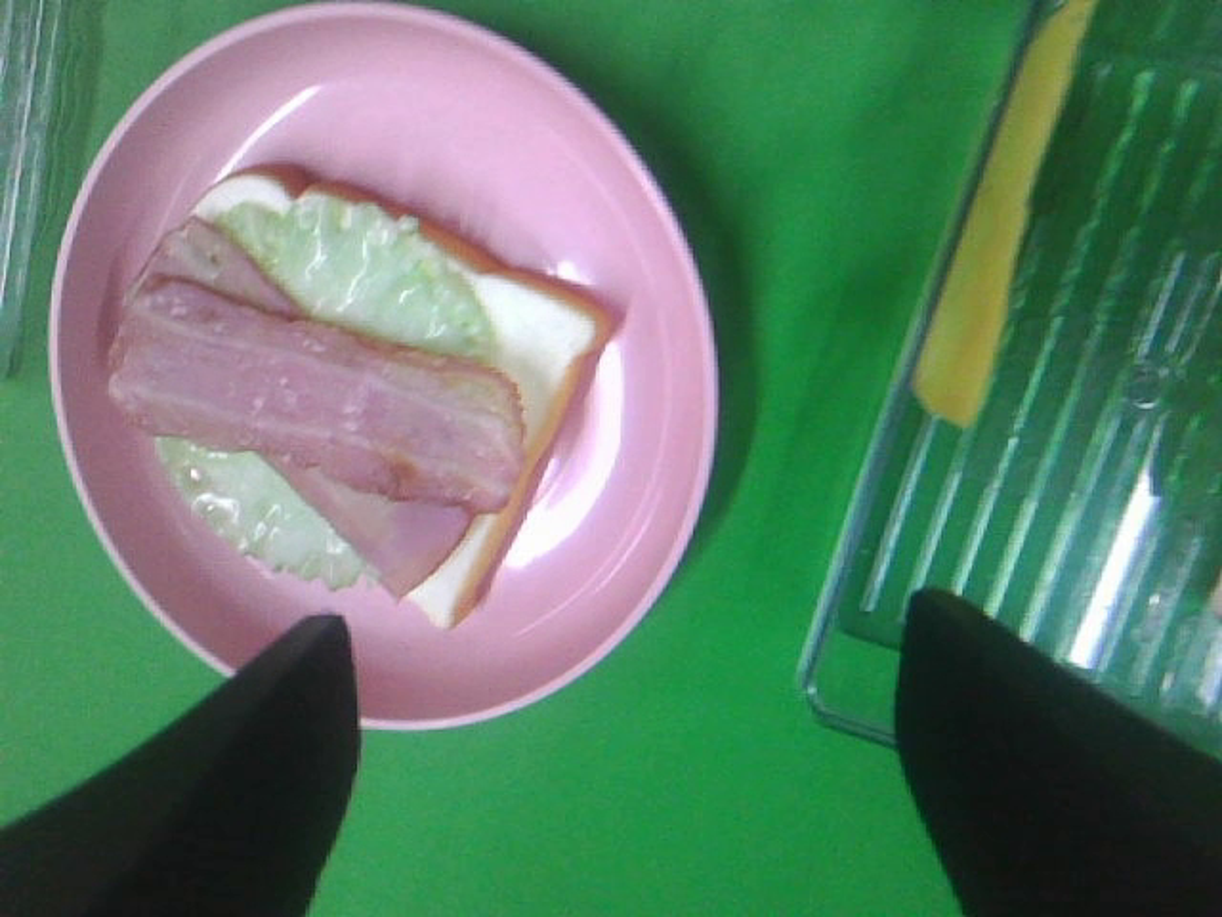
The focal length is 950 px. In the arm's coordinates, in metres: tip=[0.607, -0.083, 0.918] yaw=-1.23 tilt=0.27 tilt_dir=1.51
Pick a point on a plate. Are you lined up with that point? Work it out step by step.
Plate: at (409, 104)
Going straight down, the gripper lands at: (741, 383)
Offset right in the picture ≈ -0.100 m
Offset up in the picture ≈ 0.079 m
Picture right, in the arm's axes = (cos(yaw), sin(yaw)) = (cos(-1.23), sin(-1.23)) = (0.334, -0.942)
Picture up, in the arm's axes = (-sin(yaw), cos(yaw)) = (0.942, 0.334)
Move = offset right · picture right + offset up · picture up = -0.100 · (0.334, -0.942) + 0.079 · (0.942, 0.334) = (0.041, 0.121) m
Target = tip + move = (0.607, -0.083) + (0.041, 0.121) = (0.648, 0.038) m
Distance to move = √(0.041² + 0.121²) = 0.128 m
Lined up (within 0.02 m)? 0.128 ≥ 0.02, so no
